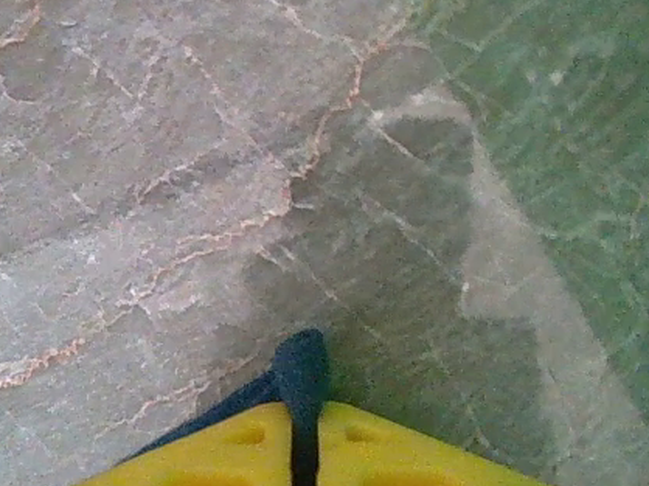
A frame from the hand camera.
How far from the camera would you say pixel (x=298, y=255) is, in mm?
95 millimeters.

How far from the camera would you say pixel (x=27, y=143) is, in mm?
97 millimeters.

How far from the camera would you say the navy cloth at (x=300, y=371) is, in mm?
92 millimeters.

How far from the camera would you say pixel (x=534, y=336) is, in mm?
93 millimeters.

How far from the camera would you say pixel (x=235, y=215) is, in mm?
95 millimeters.

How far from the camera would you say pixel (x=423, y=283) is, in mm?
94 millimeters.

